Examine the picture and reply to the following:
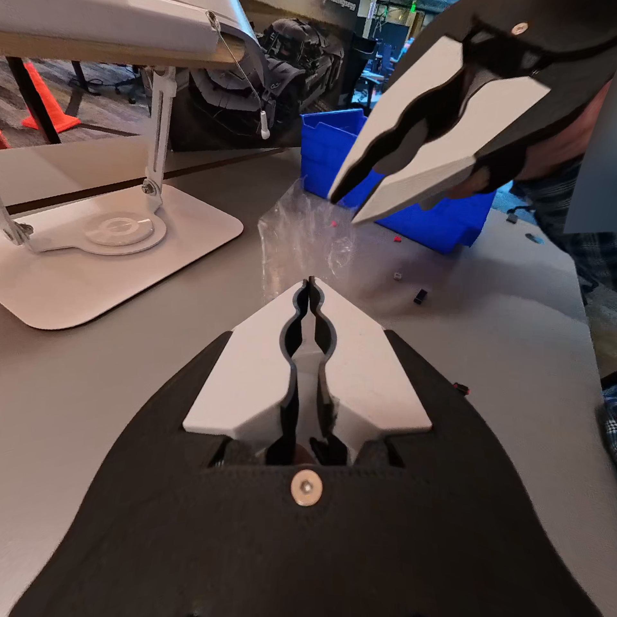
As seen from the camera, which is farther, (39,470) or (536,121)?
(39,470)

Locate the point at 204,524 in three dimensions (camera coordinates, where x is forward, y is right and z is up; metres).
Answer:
(0.045, -0.018, -0.037)

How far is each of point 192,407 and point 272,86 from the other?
606mm

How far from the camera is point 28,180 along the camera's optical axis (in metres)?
0.320

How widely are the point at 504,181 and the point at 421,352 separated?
147mm

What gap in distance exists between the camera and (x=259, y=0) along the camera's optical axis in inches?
15.57

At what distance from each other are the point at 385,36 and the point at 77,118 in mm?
5264

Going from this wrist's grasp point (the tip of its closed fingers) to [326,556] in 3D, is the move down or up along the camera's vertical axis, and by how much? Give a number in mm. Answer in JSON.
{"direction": "down", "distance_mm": 55}

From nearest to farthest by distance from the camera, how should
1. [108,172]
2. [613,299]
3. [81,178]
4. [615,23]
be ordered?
[615,23] → [81,178] → [108,172] → [613,299]

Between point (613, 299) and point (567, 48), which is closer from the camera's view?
point (567, 48)

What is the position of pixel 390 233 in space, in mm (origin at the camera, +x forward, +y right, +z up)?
(397, 126, 115)

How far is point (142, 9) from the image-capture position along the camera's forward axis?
162mm

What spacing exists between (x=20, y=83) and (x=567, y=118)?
2090 millimetres

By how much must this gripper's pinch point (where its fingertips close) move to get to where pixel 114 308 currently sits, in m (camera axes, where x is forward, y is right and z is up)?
(0.065, -0.162, -0.015)

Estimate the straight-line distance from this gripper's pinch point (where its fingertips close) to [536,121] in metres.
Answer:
0.129

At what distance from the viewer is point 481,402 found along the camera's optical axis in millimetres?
218

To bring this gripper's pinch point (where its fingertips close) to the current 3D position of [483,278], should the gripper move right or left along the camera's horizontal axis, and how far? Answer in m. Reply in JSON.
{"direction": "right", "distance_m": 0.239}

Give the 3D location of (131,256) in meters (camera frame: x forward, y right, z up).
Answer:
(0.257, -0.176, 0.052)

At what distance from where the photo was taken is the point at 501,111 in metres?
0.123

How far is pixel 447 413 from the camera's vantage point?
2.64 inches

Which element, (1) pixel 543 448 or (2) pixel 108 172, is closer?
(1) pixel 543 448

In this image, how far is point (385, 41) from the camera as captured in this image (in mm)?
4648

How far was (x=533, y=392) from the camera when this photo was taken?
0.773 feet

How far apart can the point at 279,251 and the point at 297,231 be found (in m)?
0.038

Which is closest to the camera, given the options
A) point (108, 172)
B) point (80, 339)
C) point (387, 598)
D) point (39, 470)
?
point (387, 598)

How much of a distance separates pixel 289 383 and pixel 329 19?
678 mm

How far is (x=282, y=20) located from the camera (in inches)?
16.89
